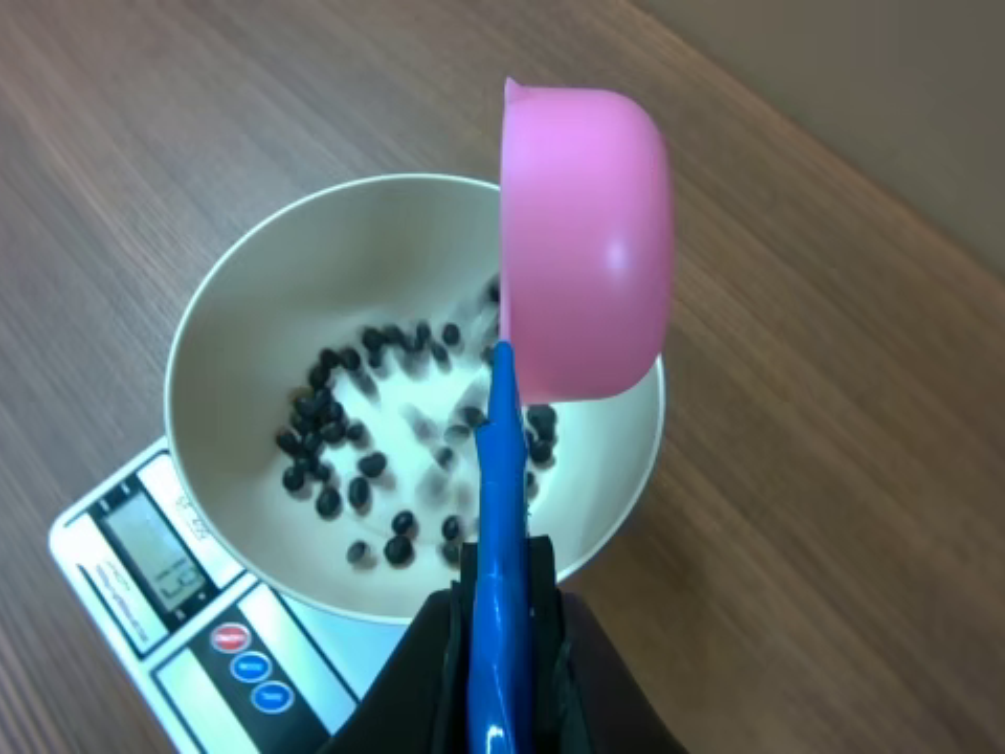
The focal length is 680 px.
Question: Suppose two copies of the blue button at column 271, row 698 slid sideways at the same speed in opposite directions. Which way, left or right, is the one that exits the photo last going?
Answer: Right

Question: Would panning the wrist camera slightly right bring the display at column 135, row 522 nearer the image centre?
Answer: No

Question: In standard image coordinates, is the x value of the blue button at column 271, row 698 greater than half the image width?
Answer: No

Question: If the display at column 135, row 522 slides right in the image, does the sideways gap between it and the pink scoop at column 587, row 202 get smaller?
Answer: Yes

